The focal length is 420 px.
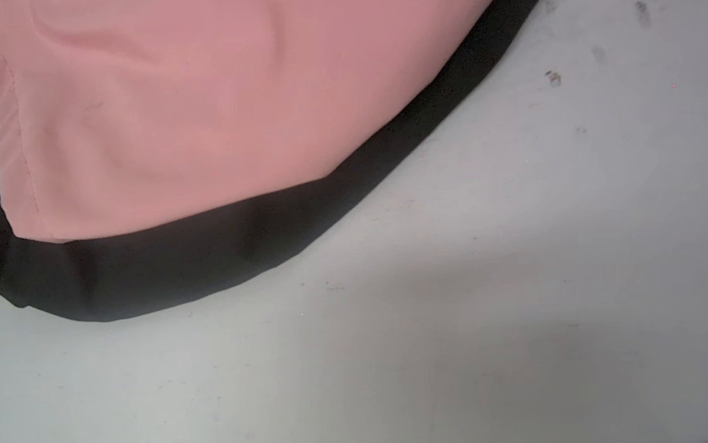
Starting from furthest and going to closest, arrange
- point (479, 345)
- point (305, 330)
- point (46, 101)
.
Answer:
point (46, 101), point (305, 330), point (479, 345)

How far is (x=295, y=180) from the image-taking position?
0.20 m

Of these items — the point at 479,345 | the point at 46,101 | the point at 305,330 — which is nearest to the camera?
the point at 479,345

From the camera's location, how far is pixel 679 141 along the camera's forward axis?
17.7 cm

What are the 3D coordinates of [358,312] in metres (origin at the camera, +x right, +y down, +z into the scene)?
(0.001, 0.038, 0.183)

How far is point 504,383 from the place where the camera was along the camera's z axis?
0.508 ft

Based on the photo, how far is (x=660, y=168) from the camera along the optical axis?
175 mm

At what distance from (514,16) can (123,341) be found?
251mm

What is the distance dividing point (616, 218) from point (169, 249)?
0.635ft

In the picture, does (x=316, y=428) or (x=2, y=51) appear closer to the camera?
(x=316, y=428)

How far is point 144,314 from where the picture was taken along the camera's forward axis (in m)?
0.22

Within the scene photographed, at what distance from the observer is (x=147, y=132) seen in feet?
0.69

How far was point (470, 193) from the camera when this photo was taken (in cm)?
19.3

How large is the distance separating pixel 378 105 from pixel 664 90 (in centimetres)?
10.6

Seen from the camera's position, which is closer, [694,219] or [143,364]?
[694,219]

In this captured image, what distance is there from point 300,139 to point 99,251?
133mm

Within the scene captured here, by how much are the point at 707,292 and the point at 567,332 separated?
0.04 m

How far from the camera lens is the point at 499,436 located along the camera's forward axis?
148 millimetres

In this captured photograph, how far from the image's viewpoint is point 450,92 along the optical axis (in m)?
0.21

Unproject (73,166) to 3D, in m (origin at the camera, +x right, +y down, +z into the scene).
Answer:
(-0.147, -0.027, 0.204)

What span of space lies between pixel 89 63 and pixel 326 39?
0.14m

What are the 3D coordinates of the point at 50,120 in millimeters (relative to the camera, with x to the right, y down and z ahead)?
(-167, -52, 215)
